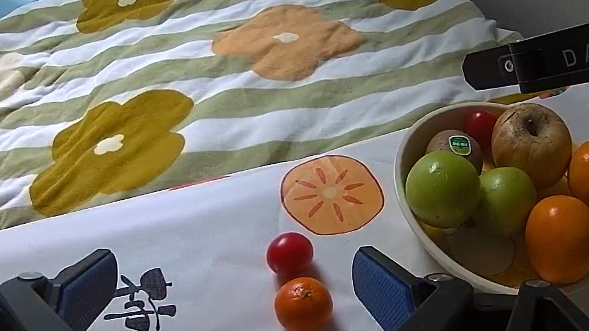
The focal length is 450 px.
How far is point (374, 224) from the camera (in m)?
0.33
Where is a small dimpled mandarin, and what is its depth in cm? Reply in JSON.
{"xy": [303, 306], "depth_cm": 26.3}
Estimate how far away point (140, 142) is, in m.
0.69
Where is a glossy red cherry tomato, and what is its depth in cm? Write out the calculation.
Pixel: (289, 253)
Edge pixels: (267, 263), (312, 247)
Apparent span = √((312 - 267)² + (263 - 247)²) = 48 px
Physical span ≈ 3.3 cm
Depth = focal length × physical span / apparent span = 450 × 3.3 / 48 = 30.9 cm
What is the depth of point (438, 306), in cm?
8.5
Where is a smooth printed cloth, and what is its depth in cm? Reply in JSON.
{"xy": [206, 218], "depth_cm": 35.5}
